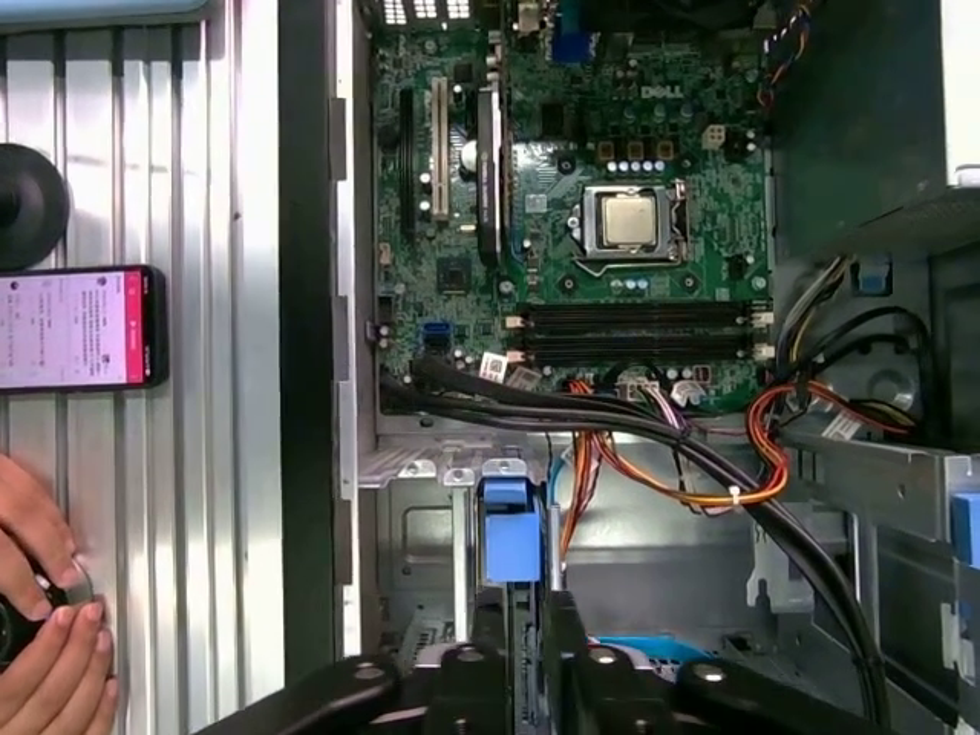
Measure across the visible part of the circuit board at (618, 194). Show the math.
Physical size ≈ 24.1 cm
Opposite edges: (379, 202), (764, 190)
Size in the image = sqrt((764 - 379)^2 + (202 - 190)^2) = 385 px
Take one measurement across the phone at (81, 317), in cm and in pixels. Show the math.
Physical size ≈ 7.7 cm
Opposite edges: (80, 270), (85, 390)
Size in the image = sqrt((85 - 80)^2 + (390 - 270)^2) = 120 px
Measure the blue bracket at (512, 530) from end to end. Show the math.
Physical size ≈ 4.0 cm
Opposite edges: (512, 478), (512, 582)
Size in the image = 582 - 478 = 104 px
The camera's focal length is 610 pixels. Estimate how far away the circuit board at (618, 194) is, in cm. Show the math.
Distance = focal length * physical size / size in the image = 610 * 24.1 / 385 = 38.2 cm
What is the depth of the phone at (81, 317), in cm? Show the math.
Distance = focal length * physical size / size in the image = 610 * 7.7 / 120 = 39.1 cm
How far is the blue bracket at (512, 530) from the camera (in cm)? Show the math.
Distance = focal length * physical size / size in the image = 610 * 4.0 / 104 = 23.5 cm
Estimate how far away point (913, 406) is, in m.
0.38
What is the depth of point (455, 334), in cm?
37.5
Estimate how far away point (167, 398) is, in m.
0.40
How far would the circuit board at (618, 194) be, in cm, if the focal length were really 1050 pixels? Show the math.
Distance = focal length * physical size / size in the image = 1050 * 24.1 / 385 = 65.7 cm
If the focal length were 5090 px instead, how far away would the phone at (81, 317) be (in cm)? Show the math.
Distance = focal length * physical size / size in the image = 5090 * 7.7 / 120 = 326.6 cm
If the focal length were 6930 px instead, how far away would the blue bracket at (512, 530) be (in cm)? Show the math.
Distance = focal length * physical size / size in the image = 6930 * 4.0 / 104 = 266.5 cm
